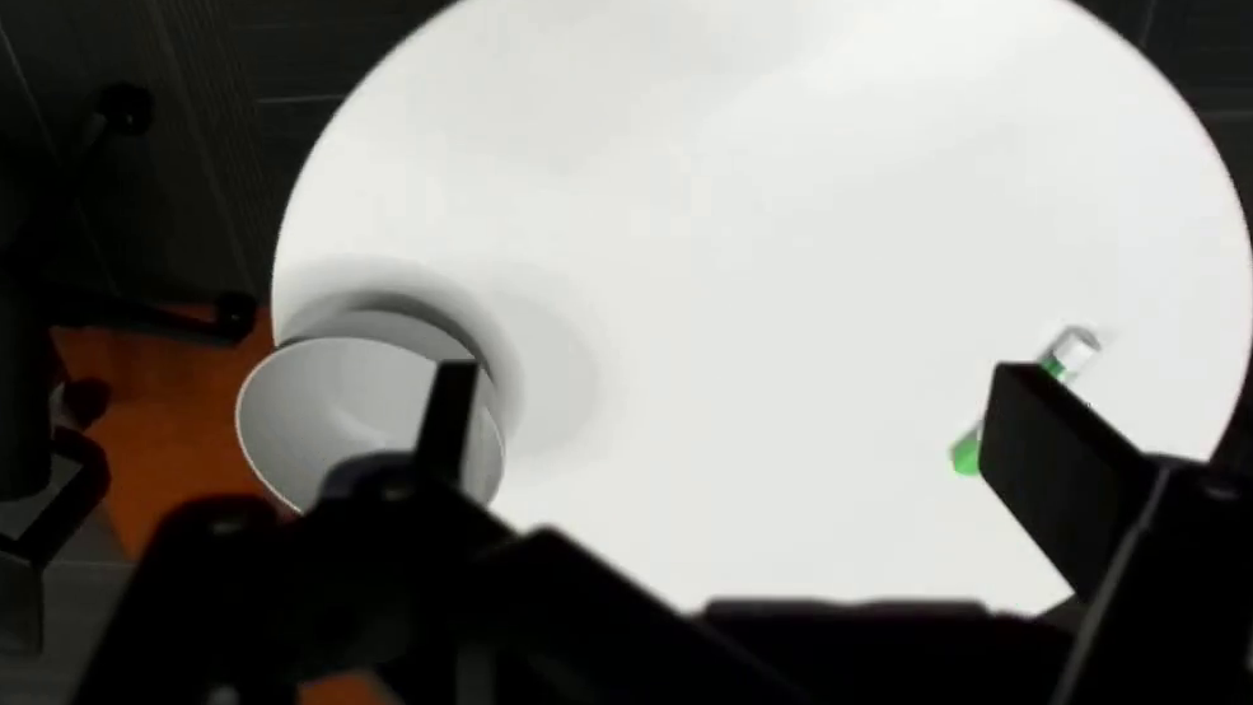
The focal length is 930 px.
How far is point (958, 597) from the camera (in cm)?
68.1
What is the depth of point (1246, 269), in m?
0.507
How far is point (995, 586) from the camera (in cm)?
66.9
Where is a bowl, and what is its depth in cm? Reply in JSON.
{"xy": [397, 330], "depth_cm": 55.7}
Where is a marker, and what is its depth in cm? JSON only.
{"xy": [1074, 349], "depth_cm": 54.4}
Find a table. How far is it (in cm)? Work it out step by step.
Location: (753, 149)
Opposite edges: (311, 150), (1242, 383)
Apparent size = sqrt((1242 - 311)^2 + (383 - 150)^2) = 960 px
Physical size: about 56.2 cm
Depth = focal length * physical size / apparent size = 930 * 56.2 / 960 = 54.4 cm
